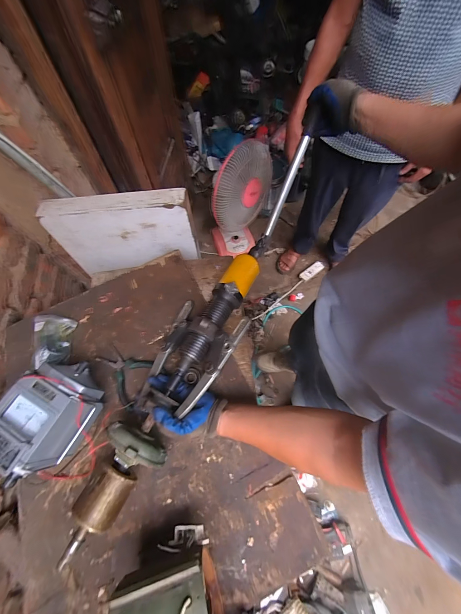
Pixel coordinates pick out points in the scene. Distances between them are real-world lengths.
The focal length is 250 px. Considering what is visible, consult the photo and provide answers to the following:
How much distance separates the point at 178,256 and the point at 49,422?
1.424 ft

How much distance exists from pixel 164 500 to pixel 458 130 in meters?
0.775

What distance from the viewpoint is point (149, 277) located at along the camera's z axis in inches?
24.81

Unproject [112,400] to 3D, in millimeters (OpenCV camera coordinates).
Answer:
(-251, 193, 525)

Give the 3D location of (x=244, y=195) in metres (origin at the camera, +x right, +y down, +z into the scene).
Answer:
(0.057, -0.524, 1.161)

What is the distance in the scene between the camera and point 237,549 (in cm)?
43.5

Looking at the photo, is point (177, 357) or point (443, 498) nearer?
point (443, 498)

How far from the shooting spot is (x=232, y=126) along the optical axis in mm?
1642

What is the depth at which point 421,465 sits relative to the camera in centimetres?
20.8

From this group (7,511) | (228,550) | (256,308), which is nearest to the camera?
(228,550)

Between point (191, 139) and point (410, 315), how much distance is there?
1738mm

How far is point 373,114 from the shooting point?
0.451 metres

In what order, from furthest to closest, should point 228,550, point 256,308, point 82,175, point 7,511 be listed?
point 256,308, point 82,175, point 7,511, point 228,550

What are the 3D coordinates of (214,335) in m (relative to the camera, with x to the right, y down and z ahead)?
(-0.035, 0.054, 0.499)

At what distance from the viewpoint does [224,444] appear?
0.495m

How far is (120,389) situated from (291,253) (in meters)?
1.214

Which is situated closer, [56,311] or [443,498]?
[443,498]

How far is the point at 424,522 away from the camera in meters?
0.205

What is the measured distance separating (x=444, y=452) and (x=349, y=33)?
0.928 m

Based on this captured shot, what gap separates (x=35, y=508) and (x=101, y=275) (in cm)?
49.0

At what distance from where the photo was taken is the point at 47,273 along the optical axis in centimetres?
82.3

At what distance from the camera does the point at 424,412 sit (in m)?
0.200

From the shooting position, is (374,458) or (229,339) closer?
(374,458)
